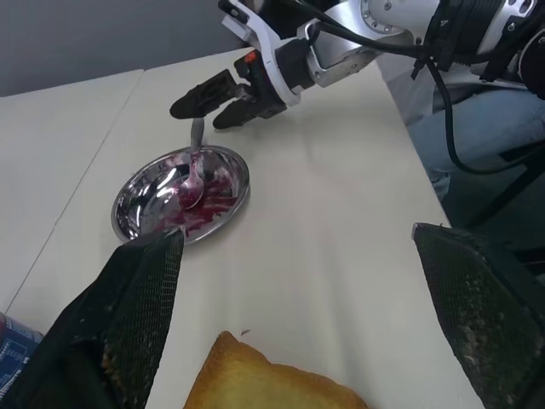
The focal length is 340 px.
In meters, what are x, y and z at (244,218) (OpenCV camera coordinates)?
(-0.026, 0.011, 0.316)

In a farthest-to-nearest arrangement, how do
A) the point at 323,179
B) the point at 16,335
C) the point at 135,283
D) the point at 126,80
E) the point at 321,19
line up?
the point at 126,80 → the point at 323,179 → the point at 321,19 → the point at 16,335 → the point at 135,283

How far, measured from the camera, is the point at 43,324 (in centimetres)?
28.4

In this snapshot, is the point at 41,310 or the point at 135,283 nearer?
the point at 135,283

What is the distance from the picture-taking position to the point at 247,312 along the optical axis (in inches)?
9.91

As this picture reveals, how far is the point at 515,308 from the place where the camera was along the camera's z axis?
0.061m

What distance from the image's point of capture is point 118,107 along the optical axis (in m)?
0.536

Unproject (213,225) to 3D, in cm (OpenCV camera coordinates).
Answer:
(-5.1, 1.7, 29.4)

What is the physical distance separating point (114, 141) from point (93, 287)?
0.456 meters

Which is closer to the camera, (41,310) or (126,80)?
(41,310)

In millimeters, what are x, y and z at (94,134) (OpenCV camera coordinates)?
(-263, -107, 494)

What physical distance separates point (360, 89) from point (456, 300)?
1.260ft

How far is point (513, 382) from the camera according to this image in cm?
6.2

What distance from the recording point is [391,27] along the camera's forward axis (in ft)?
0.878

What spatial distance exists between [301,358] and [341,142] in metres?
0.224

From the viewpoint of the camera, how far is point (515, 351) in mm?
61

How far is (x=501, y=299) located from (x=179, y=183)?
1.069 feet

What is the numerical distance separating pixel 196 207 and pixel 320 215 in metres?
0.121

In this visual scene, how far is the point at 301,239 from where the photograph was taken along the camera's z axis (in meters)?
0.287

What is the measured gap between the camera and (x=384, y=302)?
23.5 centimetres

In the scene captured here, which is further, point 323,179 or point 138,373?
point 323,179

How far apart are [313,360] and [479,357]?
0.165m

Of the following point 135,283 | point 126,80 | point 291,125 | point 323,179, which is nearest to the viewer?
point 135,283
